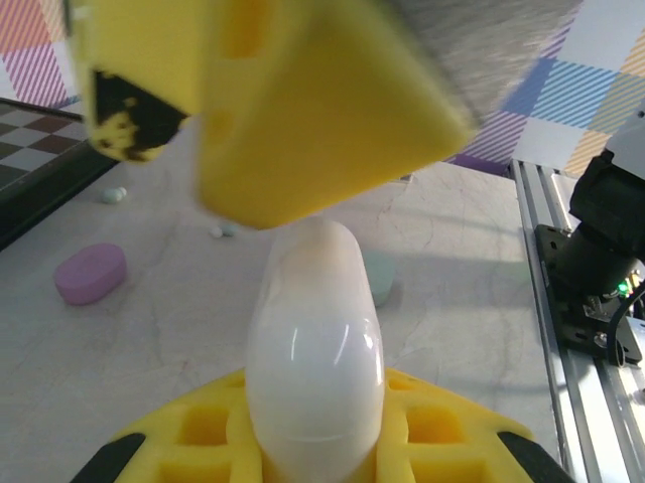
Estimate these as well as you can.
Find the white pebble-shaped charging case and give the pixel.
x=314, y=352

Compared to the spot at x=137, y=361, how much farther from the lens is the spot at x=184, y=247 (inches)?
approx. 4.2 in

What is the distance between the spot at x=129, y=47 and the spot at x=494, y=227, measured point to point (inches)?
approx. 19.3 in

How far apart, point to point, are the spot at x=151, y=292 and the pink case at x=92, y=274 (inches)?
approx. 2.0 in

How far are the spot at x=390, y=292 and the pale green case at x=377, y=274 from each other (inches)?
approx. 1.3 in

